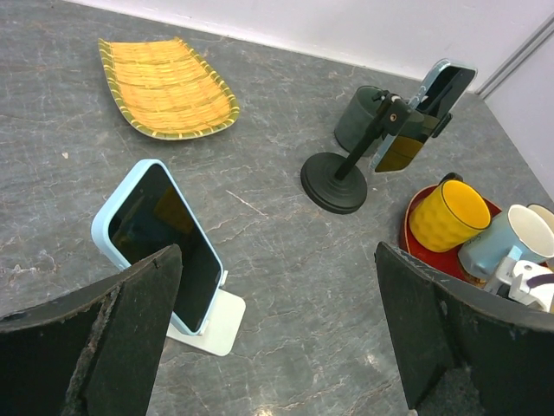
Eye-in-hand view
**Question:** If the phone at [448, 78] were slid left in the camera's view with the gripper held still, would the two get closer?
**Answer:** yes

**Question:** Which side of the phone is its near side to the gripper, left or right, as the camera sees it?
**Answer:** left

